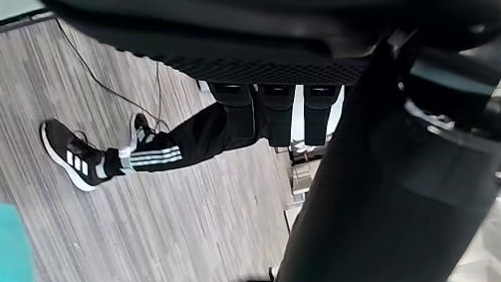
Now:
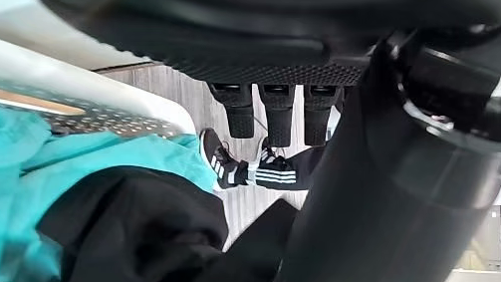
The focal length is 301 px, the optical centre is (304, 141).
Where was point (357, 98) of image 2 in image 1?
on the gripper
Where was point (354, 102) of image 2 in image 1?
on the gripper
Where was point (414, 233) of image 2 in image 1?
on the gripper
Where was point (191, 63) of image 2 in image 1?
on the gripper
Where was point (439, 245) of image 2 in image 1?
on the gripper
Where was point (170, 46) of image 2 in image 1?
on the gripper
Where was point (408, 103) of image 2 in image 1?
on the gripper
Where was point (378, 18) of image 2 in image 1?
on the gripper
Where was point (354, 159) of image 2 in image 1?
on the gripper
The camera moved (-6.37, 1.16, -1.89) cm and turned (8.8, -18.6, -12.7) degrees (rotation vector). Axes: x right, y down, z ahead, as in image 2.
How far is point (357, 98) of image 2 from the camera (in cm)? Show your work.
Match in image 1: it moves with the camera, so can't triangulate
Depth by eye ≈ 6.1 cm
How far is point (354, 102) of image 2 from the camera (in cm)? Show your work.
Match in image 1: it moves with the camera, so can't triangulate
Depth by eye ≈ 6.2 cm
